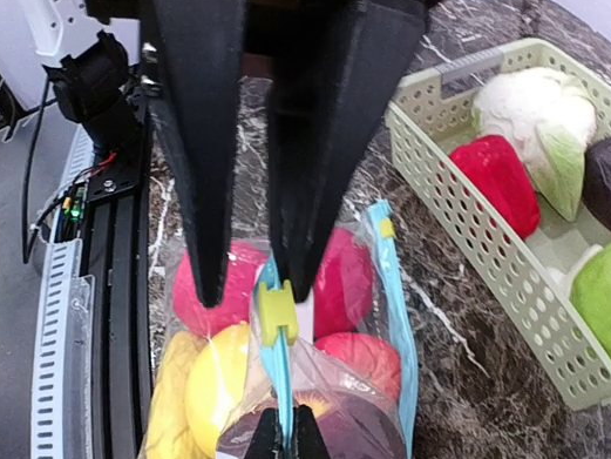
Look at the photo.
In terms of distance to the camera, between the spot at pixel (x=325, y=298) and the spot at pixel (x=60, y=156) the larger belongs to the spot at pixel (x=60, y=156).
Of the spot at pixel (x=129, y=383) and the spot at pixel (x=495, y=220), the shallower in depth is the spot at pixel (x=495, y=220).
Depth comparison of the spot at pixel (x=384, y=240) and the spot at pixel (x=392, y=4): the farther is the spot at pixel (x=384, y=240).
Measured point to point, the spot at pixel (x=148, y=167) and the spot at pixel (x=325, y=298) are 29.9 cm apart.
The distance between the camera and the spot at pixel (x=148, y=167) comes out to 43.6 cm.
